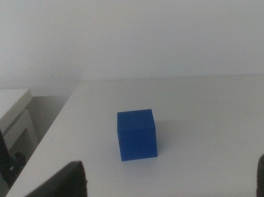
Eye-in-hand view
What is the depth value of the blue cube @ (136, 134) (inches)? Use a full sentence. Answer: The distance between the lens and the blue cube @ (136, 134) is 14 in.
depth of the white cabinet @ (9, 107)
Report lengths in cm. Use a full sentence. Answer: The white cabinet @ (9, 107) has a depth from the camera of 55 cm.
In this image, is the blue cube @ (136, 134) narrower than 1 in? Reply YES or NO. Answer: NO.
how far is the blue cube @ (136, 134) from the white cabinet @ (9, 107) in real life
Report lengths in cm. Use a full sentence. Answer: The distance separating the white cabinet @ (9, 107) and the blue cube @ (136, 134) is roughly 33 cm.
